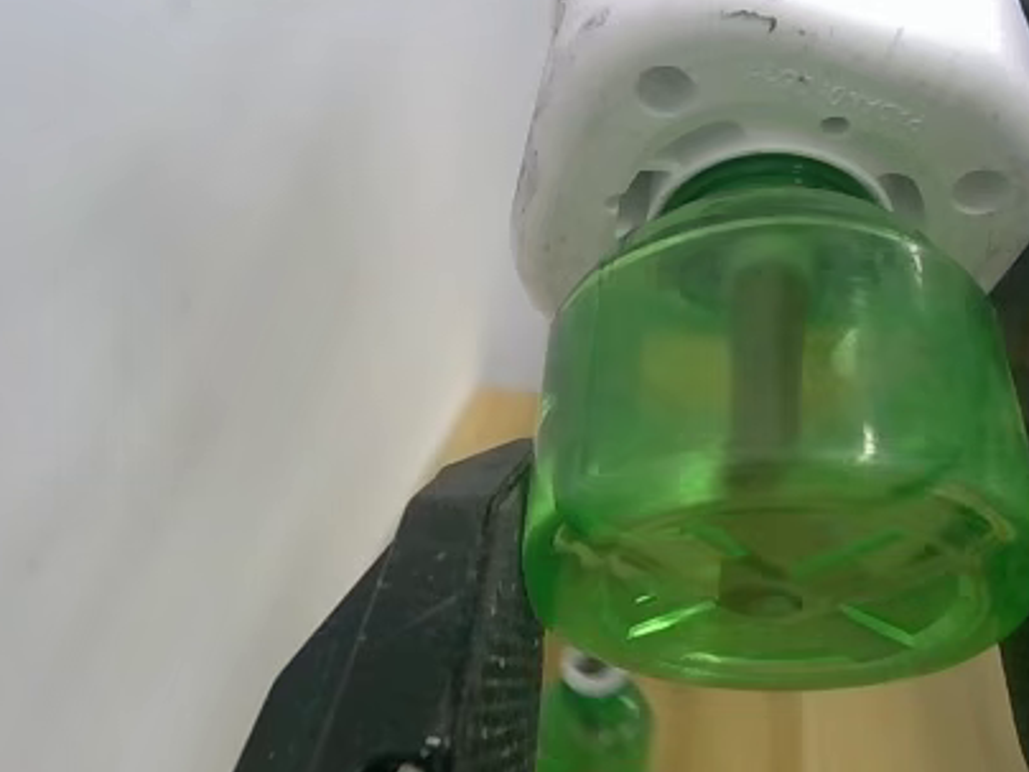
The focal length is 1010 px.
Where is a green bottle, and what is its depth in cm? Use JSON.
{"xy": [785, 495], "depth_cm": 7.2}
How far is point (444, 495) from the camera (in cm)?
8.0
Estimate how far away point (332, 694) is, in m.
0.062
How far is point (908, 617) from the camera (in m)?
0.084
